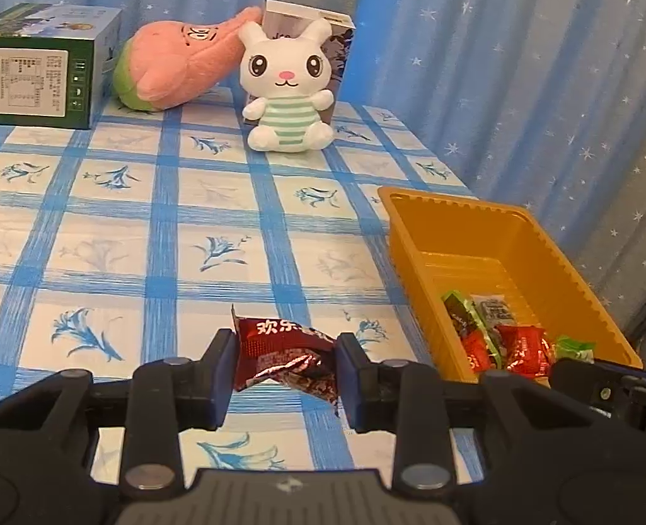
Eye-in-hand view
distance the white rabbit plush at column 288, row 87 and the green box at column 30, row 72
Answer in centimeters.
Around 35.2 centimeters, point to point.

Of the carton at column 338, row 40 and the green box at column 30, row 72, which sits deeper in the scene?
That would be the carton.

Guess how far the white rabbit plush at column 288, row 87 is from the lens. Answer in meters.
It's roughly 0.595 meters from the lens.

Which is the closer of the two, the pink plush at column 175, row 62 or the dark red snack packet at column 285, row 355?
I'd say the dark red snack packet.

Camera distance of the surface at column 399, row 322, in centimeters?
Around 44.8 centimeters.

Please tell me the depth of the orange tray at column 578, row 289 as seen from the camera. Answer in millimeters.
Its depth is about 461 millimeters.

